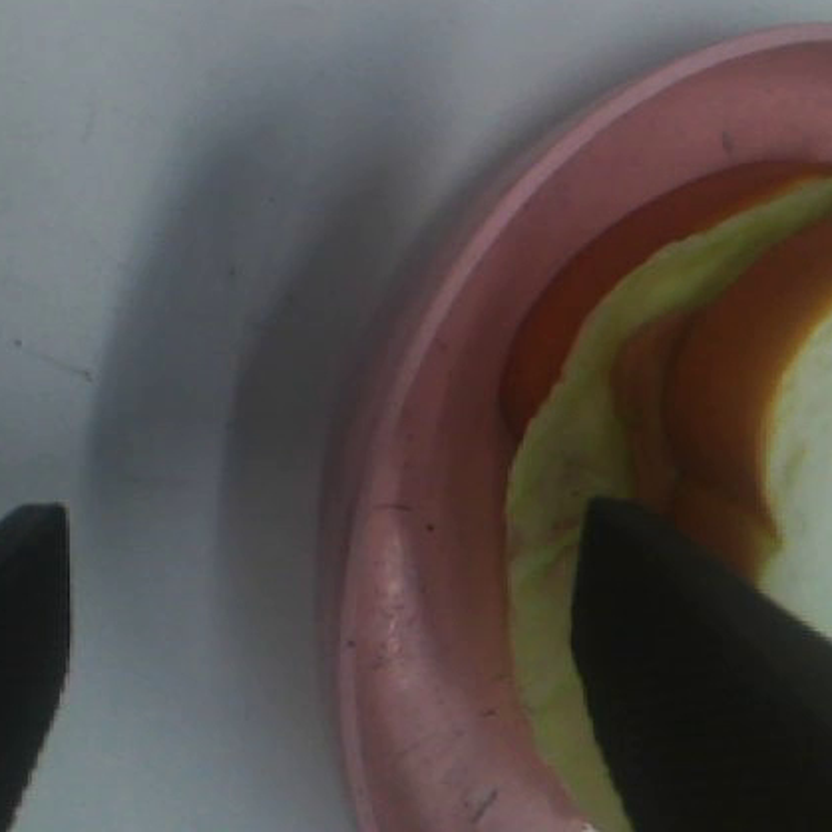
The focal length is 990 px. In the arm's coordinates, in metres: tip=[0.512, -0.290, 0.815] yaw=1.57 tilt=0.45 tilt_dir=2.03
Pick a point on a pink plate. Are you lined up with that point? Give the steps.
Pink plate: pixel (440, 761)
Spot straight below the gripper: (183, 444)
Gap right in the picture ≈ 0.048 m
Gap up in the picture ≈ -0.067 m
Picture right, in the arm's axes = (cos(yaw), sin(yaw)) = (cos(1.57), sin(1.57)) = (0.001, 1.000)
Picture up, in the arm's axes = (-sin(yaw), cos(yaw)) = (-1.000, 0.001)
Move = gap right * picture right + gap up * picture up = 0.048 * (0.001, 1.000) + (-0.067) * (-1.000, 0.001) = (0.067, 0.048) m
Target = tip + move = (0.512, -0.290) + (0.067, 0.048) = (0.579, -0.242) m
Length of the move = sqrt(0.067^2 + 0.048^2) = 0.082 m
Lined up (within 0.02 m)? 0.082 >= 0.02, so no
